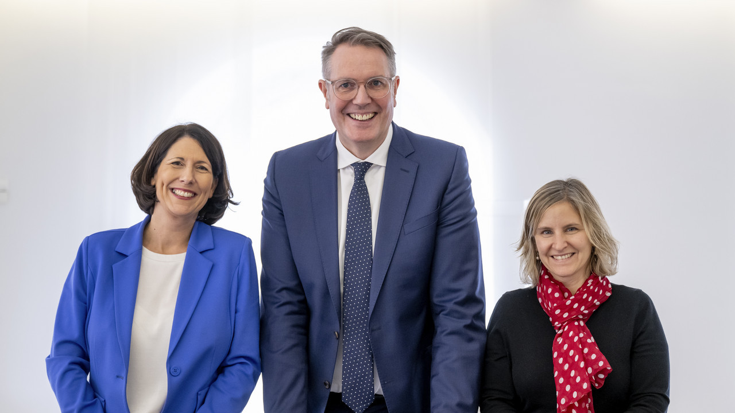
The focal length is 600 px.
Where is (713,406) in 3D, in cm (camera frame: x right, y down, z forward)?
(208, 121, 358)

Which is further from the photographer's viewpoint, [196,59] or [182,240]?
[196,59]

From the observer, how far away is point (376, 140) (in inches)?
78.3

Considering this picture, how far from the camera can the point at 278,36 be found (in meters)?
3.61

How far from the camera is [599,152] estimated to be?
3590 mm

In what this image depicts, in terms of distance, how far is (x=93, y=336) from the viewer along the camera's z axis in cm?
182

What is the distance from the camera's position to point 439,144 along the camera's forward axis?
2037 mm

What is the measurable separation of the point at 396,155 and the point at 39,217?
2629 millimetres

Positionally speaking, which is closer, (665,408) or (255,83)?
(665,408)

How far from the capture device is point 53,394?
357 centimetres

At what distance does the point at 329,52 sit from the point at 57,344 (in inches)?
49.5

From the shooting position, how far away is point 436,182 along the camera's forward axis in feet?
6.40

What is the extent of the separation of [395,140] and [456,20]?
6.10 ft

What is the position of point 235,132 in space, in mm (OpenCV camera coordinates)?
(-796, -447, 3584)

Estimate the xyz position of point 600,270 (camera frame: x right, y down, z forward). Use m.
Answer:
(0.80, 0.22, 2.03)

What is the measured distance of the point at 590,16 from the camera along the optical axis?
3.61m

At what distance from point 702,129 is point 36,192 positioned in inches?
159

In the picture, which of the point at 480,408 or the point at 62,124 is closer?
the point at 480,408

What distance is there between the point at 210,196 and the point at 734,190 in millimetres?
3152

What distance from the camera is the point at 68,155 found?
3600mm

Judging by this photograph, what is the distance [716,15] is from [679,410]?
240 cm
